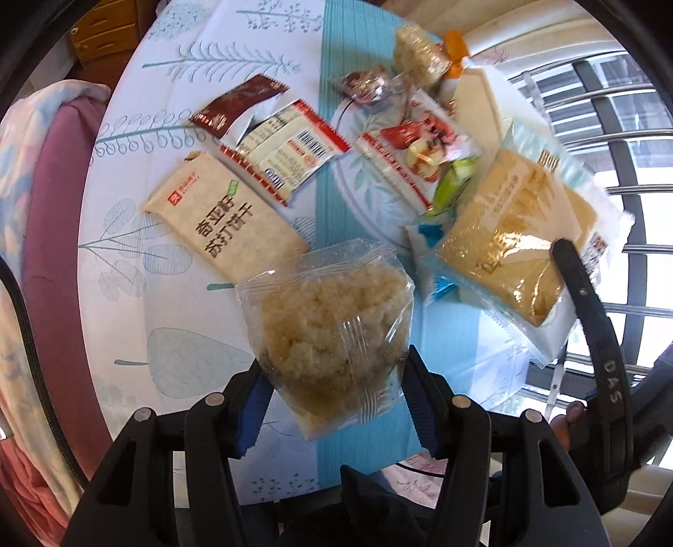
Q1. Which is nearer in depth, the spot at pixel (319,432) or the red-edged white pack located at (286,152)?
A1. The spot at pixel (319,432).

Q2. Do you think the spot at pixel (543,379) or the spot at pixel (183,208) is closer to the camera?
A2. The spot at pixel (183,208).

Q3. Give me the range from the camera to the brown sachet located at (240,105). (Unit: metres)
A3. 0.161 m.

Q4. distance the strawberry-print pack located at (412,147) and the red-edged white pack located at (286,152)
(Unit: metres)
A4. 0.112 m.

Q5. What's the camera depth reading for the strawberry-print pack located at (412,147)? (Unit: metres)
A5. 0.203 m.

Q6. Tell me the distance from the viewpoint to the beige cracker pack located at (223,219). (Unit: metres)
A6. 0.166 m.

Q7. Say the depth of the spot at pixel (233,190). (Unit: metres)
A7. 0.166 m.

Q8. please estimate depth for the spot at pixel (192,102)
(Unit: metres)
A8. 0.155 m.

